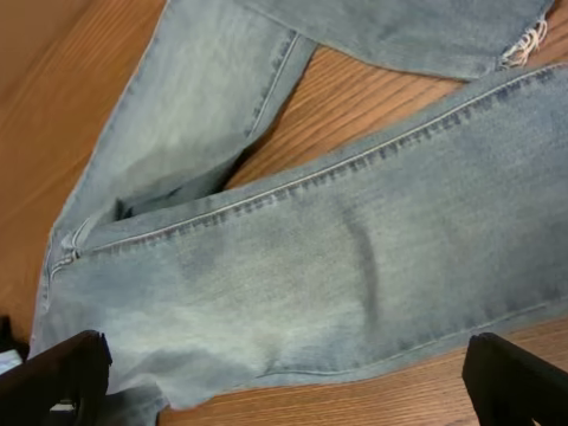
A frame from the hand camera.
I'm checking: the surface at <322, 50> further than 20 centimeters from the camera? Return a boolean.
true

Report the depth value at the frayed hem at <527, 43>.
around 25.5 centimeters

Depth reading at the denim at <386, 237>?
around 30.1 centimeters

Okay, how far behind the surface at <249, 226> does the surface at <39, 269> sit?
around 21.4 centimeters

Give me the depth of the surface at <111, 192>.
around 40.7 centimeters

